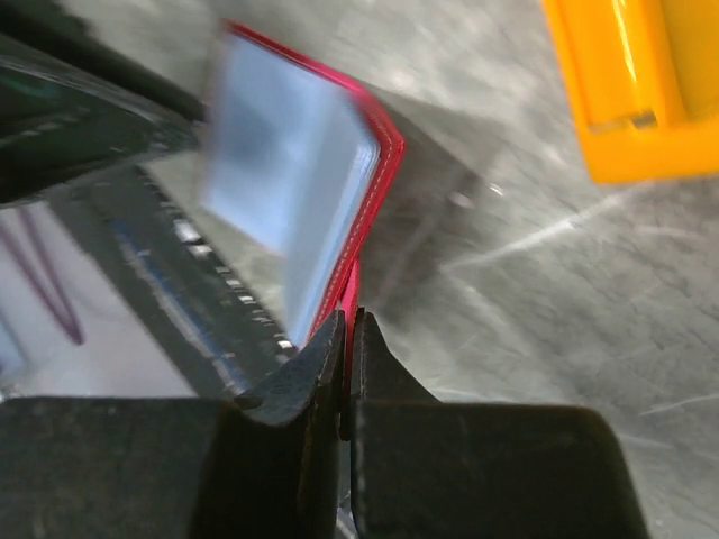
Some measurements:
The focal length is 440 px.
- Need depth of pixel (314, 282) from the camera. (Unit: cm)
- Looks like 16.6 centimetres.
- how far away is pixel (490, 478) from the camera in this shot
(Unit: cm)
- Looks like 3.0 centimetres.
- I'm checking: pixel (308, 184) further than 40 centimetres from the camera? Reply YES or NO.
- NO
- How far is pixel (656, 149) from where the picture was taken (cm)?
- I'd say 9.7 centimetres.
